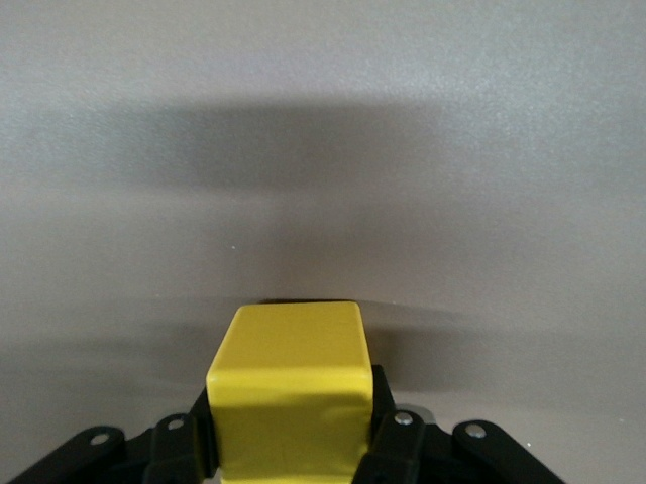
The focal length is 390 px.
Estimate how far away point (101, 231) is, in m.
0.165
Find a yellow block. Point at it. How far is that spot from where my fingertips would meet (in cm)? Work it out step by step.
Where the fingertips would meet: pixel (299, 385), depth ≈ 16.4 cm
Yellow block: pixel (290, 375), depth ≈ 11.7 cm
Forward = object depth - fingertip depth = 11.7 - 16.4 = -4.7 cm
Right of the fingertips ≈ 0.0 cm
Down from the fingertips ≈ -2.0 cm
Total distance = √(forward² + right² + down²) = √((-4.7)² + 0.0² + (-2.0)²) = 5.1 cm
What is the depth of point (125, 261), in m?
0.168
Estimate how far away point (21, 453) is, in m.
0.206
